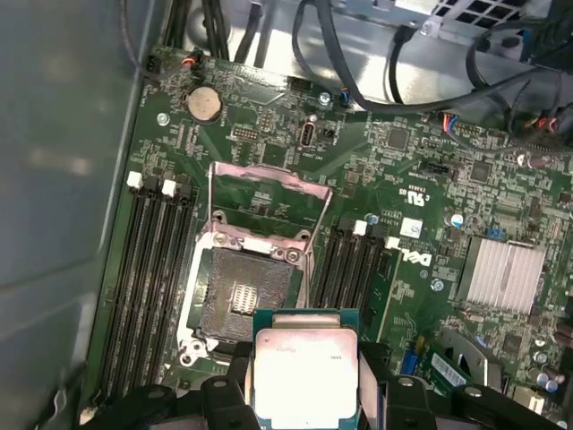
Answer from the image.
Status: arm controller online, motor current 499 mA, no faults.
Question: please estimate depth for the motherboard at pixel <430, 179>
Answer: Around 22.9 cm.

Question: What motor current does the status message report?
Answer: 499 mA

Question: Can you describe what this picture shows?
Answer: A gripper holds a processor above a green circuit board with an open socket, black memory slots, a silver heatsink and black cables.

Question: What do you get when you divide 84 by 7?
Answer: Dividing 84 by 7 gives 12.

Question: Do you think the spot at <547, 50> or the spot at <152, 140> is closer to the camera?
Answer: The spot at <547, 50>.

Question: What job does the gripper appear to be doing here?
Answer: installing or removing a CPU

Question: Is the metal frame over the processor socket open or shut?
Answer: The frame is open, leaving the socket exposed.

Question: Less than 40 cm between the lens and the metal load plate at pixel <269, 192>?
Answer: Yes.

